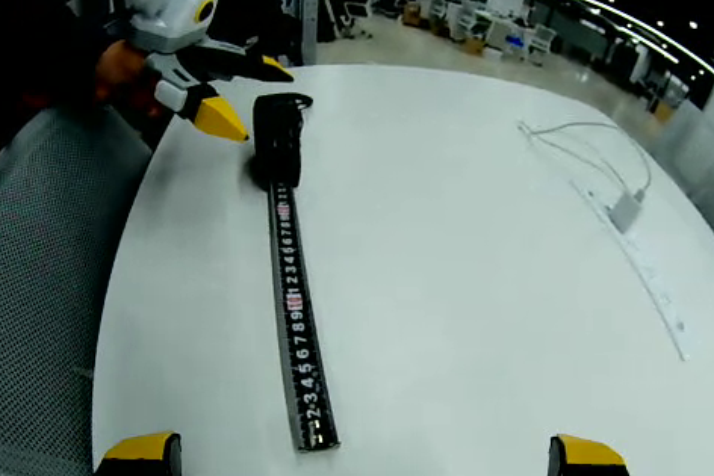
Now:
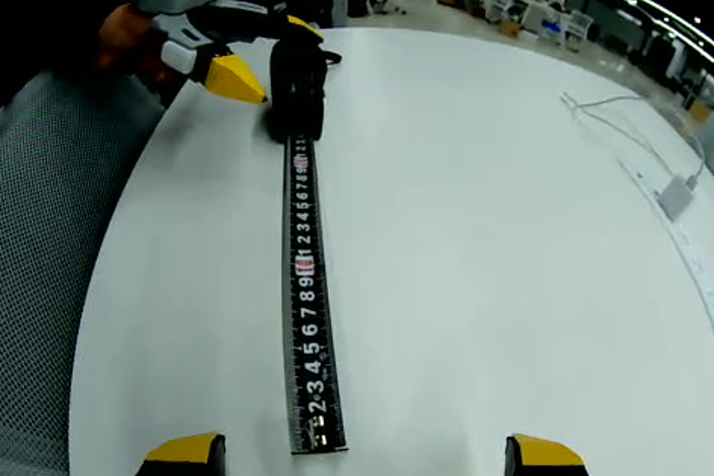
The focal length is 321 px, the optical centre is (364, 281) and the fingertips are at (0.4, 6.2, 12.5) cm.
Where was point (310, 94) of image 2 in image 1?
[289, 147]
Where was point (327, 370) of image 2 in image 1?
[319, 384]
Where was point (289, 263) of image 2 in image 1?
[282, 300]
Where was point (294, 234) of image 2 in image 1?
[283, 276]
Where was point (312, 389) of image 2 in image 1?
[308, 399]
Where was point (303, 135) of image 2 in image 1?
[283, 184]
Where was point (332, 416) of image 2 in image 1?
[326, 420]
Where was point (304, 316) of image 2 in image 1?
[298, 343]
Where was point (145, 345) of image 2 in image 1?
[159, 373]
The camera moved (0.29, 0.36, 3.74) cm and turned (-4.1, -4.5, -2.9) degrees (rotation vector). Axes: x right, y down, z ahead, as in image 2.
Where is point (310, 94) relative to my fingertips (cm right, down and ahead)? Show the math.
In image 1: (289, 147)
Lens distortion: too large to triangulate
Depth ≈ 23.8 cm
Right of the camera ≈ -4.6 cm
Down from the camera ≈ -16.1 cm
Offset = (right, down, depth) - fingertips = (-4.6, -16.1, 23.8) - (0.4, 6.2, 12.5) = (-5.0, -22.3, 11.3) cm
Between the fingers? no
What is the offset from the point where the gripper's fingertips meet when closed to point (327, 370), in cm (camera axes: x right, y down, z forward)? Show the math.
In image 1: (319, 384)
Lens distortion: too large to triangulate
Depth ≈ 14.8 cm
Right of the camera = (x - centre x) * depth / focal length = (327 - 364) * 14.8 / 321 = -1.7 cm
Down from the camera = (y - centre y) * depth / focal length = (370 - 281) * 14.8 / 321 = 4.1 cm
Offset = (right, down, depth) - fingertips = (-1.7, 4.1, 14.8) - (0.4, 6.2, 12.5) = (-2.1, -2.1, 2.3) cm
Between the fingers? no
